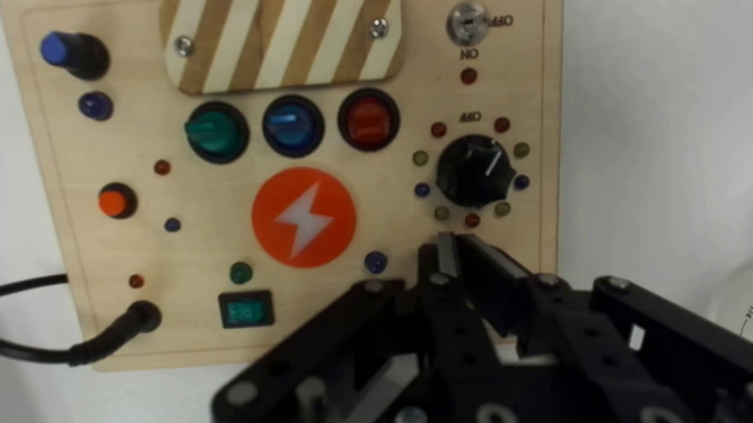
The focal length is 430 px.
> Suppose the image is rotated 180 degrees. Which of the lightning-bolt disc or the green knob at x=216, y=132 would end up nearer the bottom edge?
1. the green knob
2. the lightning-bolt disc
1
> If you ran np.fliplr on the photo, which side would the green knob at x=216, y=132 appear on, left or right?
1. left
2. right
2
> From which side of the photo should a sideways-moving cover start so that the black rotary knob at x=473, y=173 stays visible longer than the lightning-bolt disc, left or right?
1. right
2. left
2
